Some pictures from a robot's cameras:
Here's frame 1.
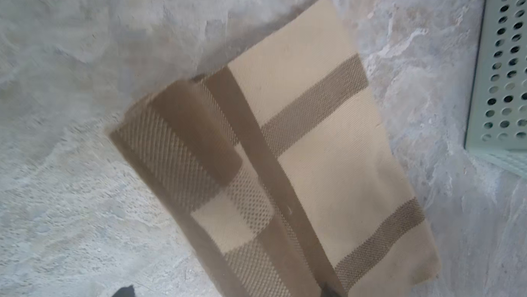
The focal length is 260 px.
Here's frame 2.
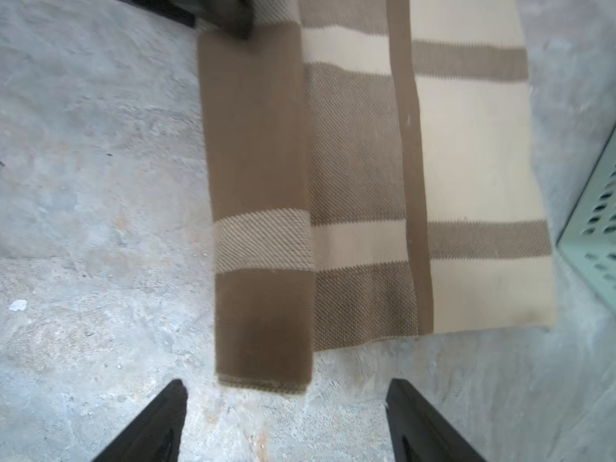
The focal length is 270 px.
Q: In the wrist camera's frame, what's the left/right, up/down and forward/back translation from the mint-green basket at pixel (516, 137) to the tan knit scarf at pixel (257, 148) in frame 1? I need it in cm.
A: 30.3 cm to the left, 1.2 cm down, 7.3 cm back
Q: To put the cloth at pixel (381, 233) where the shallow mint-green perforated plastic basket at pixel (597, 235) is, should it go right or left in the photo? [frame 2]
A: right
